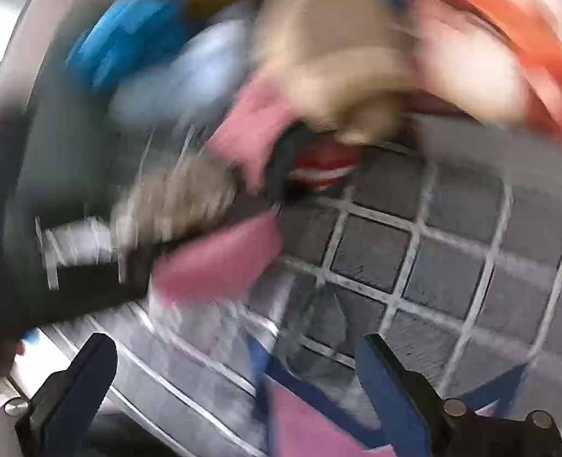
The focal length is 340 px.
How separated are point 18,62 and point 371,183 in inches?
17.89

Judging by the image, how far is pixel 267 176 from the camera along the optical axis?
153mm

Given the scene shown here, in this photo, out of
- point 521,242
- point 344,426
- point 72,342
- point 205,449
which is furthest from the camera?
point 72,342

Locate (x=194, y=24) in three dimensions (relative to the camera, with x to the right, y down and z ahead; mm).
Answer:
(-57, -146, 204)

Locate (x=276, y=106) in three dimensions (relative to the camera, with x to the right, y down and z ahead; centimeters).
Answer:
(-0.1, -5.6, 14.8)

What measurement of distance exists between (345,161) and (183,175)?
0.096 meters

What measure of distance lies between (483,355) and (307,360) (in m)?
0.092

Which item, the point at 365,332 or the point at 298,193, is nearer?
the point at 365,332

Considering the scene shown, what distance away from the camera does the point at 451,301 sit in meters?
0.143

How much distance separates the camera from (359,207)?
0.168 m

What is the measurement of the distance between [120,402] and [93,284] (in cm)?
14.4

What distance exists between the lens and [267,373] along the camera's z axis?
178mm

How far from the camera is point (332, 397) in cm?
16.0

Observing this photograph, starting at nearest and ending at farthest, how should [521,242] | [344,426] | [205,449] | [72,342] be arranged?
1. [521,242]
2. [344,426]
3. [205,449]
4. [72,342]

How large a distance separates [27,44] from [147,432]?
0.481 metres

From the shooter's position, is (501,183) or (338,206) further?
(338,206)

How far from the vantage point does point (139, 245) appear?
181 mm

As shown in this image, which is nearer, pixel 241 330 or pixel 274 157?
pixel 274 157

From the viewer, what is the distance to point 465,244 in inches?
5.59

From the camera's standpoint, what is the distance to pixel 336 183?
0.174 meters

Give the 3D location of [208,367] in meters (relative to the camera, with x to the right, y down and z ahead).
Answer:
(-0.044, 0.086, 0.194)

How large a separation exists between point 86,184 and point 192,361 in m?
0.185

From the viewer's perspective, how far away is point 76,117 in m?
0.238
